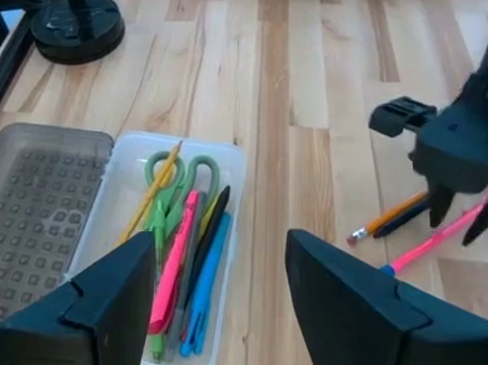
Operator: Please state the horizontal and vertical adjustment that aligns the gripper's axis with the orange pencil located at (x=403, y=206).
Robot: right 0.199 m, down 0.102 m
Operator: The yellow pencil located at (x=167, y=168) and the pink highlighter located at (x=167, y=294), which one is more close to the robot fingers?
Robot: the pink highlighter
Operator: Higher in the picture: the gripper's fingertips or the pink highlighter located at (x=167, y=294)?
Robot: the gripper's fingertips
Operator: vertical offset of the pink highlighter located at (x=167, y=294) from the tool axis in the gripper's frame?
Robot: down 0.141 m
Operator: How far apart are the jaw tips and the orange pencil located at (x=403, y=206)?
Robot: about 0.344 m
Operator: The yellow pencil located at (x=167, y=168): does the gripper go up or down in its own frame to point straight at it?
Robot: down
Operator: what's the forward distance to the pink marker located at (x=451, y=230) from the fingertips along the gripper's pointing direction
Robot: about 0.238 m
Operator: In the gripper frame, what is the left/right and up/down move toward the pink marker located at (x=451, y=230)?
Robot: right 0.235 m, down 0.116 m
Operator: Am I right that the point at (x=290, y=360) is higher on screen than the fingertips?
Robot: no
